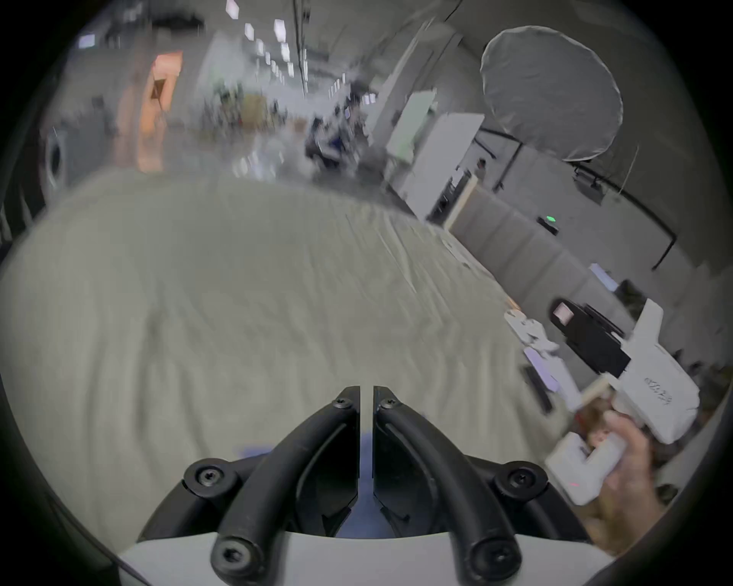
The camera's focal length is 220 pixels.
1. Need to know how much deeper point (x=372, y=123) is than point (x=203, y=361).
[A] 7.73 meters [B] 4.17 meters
B
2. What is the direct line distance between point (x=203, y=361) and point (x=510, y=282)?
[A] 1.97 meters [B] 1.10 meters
B
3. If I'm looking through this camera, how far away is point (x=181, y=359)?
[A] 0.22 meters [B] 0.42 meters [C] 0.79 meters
A
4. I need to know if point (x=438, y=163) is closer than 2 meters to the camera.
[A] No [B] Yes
A
